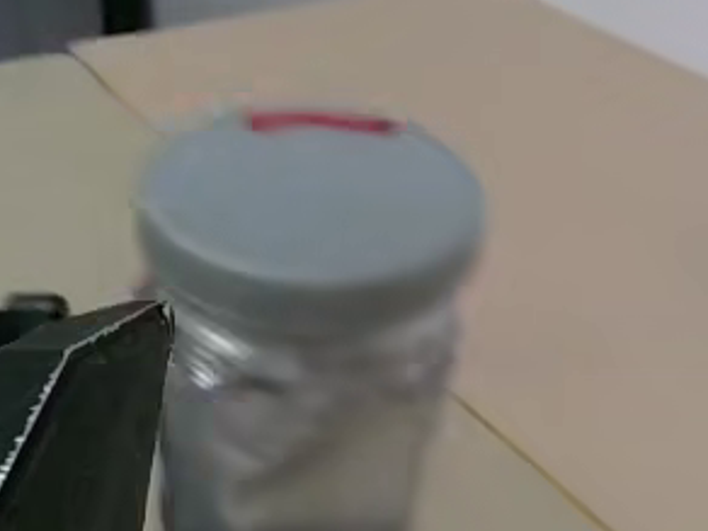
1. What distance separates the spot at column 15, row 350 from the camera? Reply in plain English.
I'd say 7.9 cm.
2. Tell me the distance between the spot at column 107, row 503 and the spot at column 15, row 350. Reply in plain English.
Estimated: 1.5 cm.
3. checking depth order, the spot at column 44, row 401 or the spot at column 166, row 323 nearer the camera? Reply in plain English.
That would be the spot at column 44, row 401.
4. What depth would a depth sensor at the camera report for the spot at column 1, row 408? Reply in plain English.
It's about 7.1 cm away.
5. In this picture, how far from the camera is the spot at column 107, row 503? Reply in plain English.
Approximately 8.2 cm.
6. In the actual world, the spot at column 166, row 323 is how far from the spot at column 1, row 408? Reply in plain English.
The distance is about 3.2 cm.
